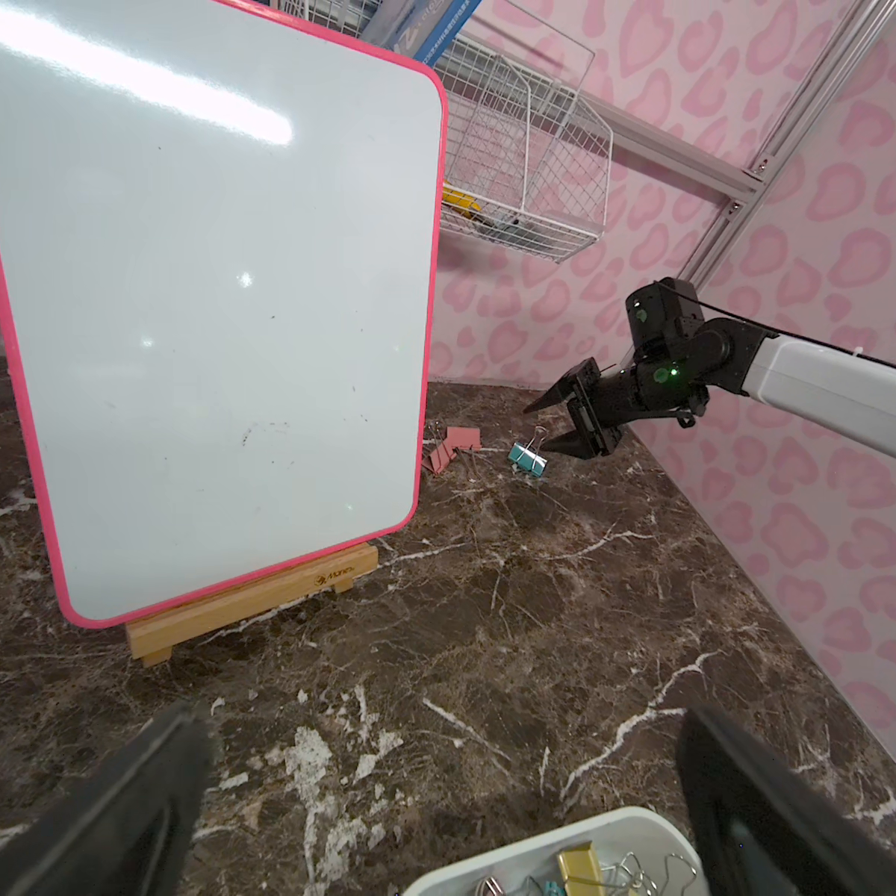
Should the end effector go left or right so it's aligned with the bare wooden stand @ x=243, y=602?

Hmm, left.

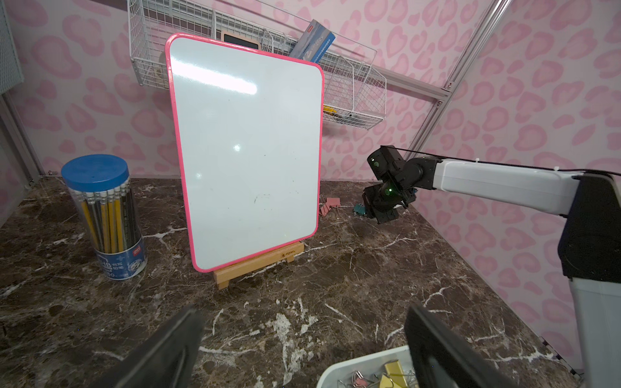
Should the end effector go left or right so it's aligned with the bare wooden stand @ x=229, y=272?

Hmm, left.

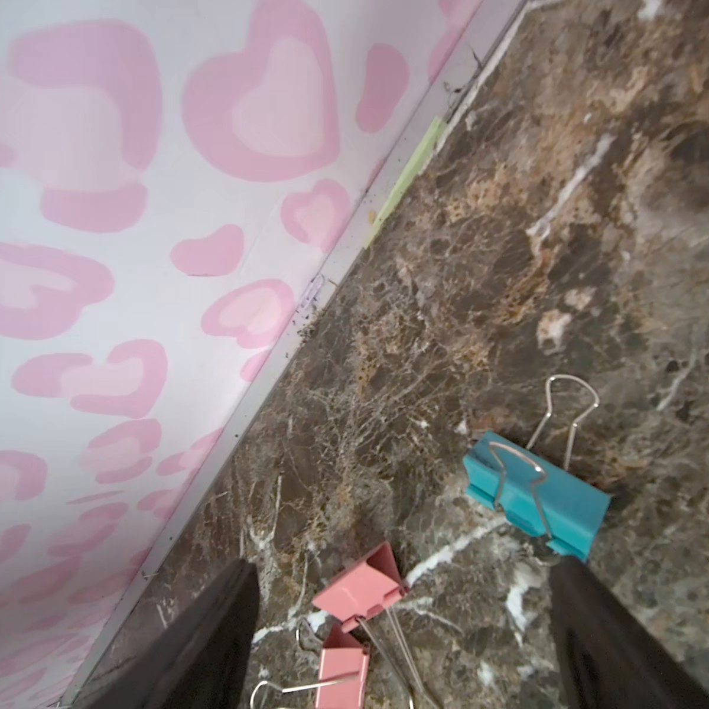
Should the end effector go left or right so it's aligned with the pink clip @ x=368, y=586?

Hmm, left.

